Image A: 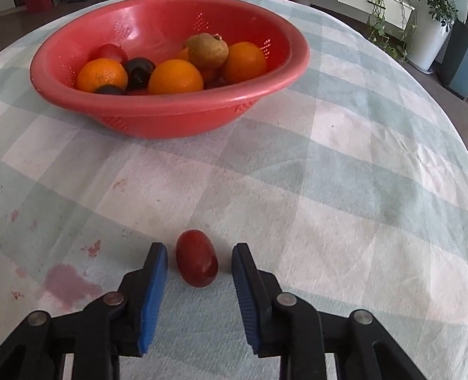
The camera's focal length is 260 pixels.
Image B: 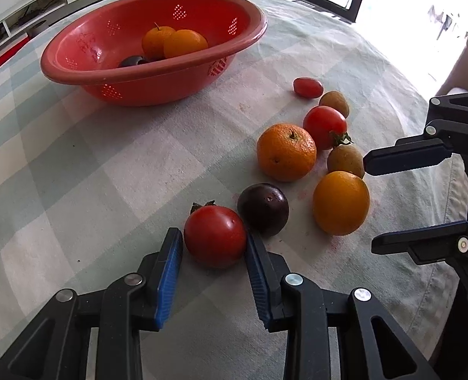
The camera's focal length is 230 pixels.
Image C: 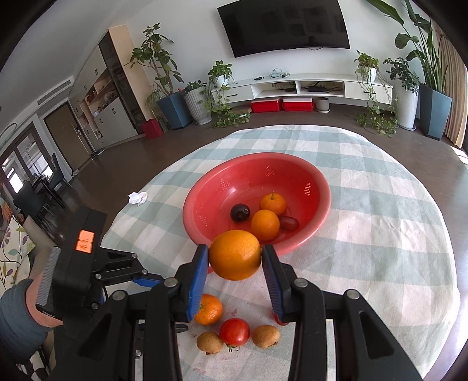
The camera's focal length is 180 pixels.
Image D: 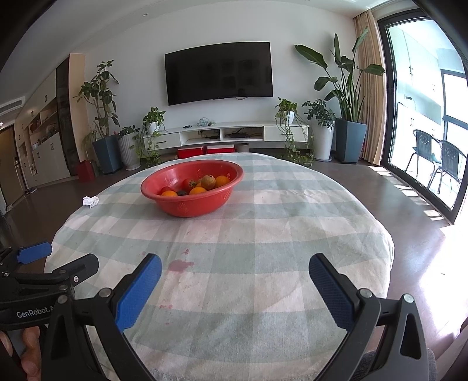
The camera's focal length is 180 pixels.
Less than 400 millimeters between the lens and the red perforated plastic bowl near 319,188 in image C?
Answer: Yep.
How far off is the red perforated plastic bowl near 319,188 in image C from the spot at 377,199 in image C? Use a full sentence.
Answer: The distance separating the spot at 377,199 in image C and the red perforated plastic bowl near 319,188 in image C is roughly 128 millimeters.
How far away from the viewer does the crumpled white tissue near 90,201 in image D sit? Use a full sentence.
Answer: The crumpled white tissue near 90,201 in image D lies at roughly 350 millimeters from the camera.
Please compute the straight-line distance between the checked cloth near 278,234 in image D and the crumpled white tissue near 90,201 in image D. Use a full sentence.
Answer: The 3D distance between the checked cloth near 278,234 in image D and the crumpled white tissue near 90,201 in image D comes to 445 millimeters.
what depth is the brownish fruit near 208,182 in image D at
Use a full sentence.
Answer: The distance between the lens and the brownish fruit near 208,182 in image D is 324 millimeters.
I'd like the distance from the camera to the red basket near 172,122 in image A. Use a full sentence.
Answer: The camera sees the red basket near 172,122 in image A at a depth of 129 millimeters.
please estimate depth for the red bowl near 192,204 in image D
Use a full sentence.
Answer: The red bowl near 192,204 in image D is at a depth of 269 millimeters.
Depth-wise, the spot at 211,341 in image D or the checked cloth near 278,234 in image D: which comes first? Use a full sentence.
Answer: When the spot at 211,341 in image D and the checked cloth near 278,234 in image D are compared by distance to the camera, the closer is the spot at 211,341 in image D.
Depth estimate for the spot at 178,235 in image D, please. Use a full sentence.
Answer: Looking through the camera, the spot at 178,235 in image D is about 267 millimeters away.
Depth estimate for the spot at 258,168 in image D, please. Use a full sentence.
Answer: The depth of the spot at 258,168 in image D is 491 millimeters.
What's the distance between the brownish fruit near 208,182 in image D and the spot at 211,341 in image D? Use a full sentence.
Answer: The actual distance between the brownish fruit near 208,182 in image D and the spot at 211,341 in image D is close to 257 millimeters.
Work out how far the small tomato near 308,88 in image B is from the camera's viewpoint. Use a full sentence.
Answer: The small tomato near 308,88 in image B is at a depth of 181 millimeters.
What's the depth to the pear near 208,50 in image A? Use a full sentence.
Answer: From where the picture was taken, the pear near 208,50 in image A is about 152 millimeters away.
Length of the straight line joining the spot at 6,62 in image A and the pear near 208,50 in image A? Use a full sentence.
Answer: As the crow flies, the spot at 6,62 in image A to the pear near 208,50 in image A is 301 millimeters.
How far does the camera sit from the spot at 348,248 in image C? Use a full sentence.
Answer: From where the picture was taken, the spot at 348,248 in image C is about 192 millimeters away.
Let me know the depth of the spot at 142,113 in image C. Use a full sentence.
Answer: The distance between the camera and the spot at 142,113 in image C comes out to 2538 millimeters.
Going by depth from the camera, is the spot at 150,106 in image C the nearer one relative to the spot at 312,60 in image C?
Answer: Nope.
